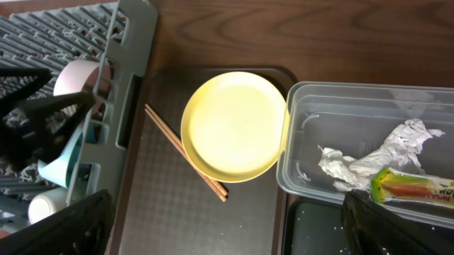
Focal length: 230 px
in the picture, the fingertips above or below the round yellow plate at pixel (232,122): Below.
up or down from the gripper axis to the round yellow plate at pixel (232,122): Down.
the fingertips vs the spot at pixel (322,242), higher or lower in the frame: Higher.
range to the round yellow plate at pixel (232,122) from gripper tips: 12.1 inches.
